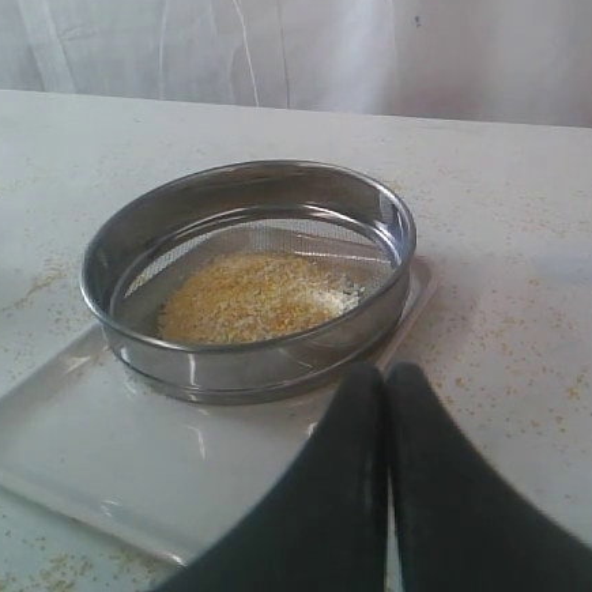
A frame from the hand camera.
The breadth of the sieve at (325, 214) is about 7 inches.
